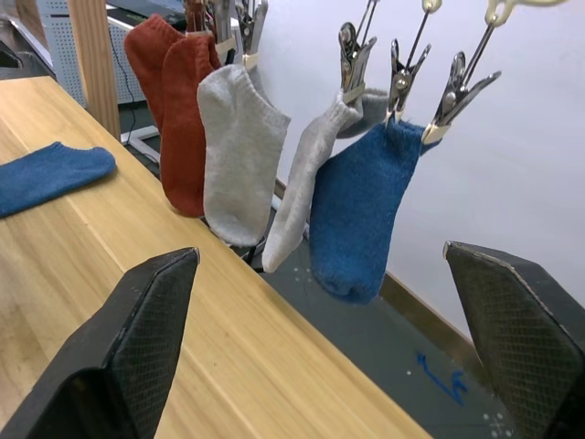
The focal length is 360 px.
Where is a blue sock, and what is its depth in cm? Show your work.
Pixel: (362, 183)
Edges: (325, 289), (392, 121)
Size in pixels = sqrt((392 - 325)^2 + (289 - 121)^2) = 181 px
Real size: about 15.6 cm
Distance from the camera = focal length * real size / size in pixels = 360 * 15.6 / 181 = 31.0 cm
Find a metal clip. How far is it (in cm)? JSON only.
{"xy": [354, 54], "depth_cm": 25.3}
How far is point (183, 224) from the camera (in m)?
0.409
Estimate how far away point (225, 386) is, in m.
0.272
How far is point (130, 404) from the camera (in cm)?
6.3
